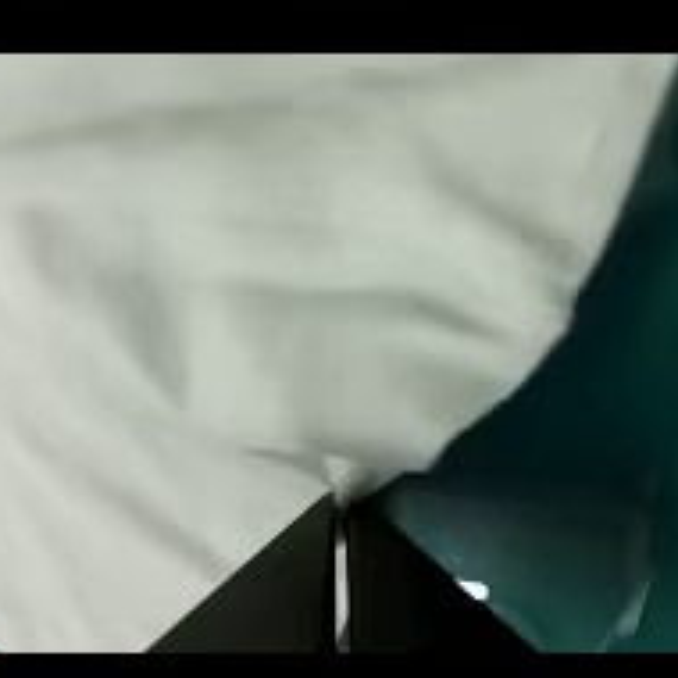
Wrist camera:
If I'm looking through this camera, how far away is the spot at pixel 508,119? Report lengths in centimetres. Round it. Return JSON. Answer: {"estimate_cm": 12}
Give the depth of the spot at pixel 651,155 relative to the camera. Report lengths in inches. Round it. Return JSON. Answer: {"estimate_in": 4}
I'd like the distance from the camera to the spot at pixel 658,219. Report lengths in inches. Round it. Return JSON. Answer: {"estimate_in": 5}
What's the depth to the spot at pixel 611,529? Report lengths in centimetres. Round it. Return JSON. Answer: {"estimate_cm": 14}
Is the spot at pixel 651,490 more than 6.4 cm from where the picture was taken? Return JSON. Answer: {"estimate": true}
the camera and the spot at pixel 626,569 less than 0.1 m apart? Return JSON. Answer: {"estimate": false}
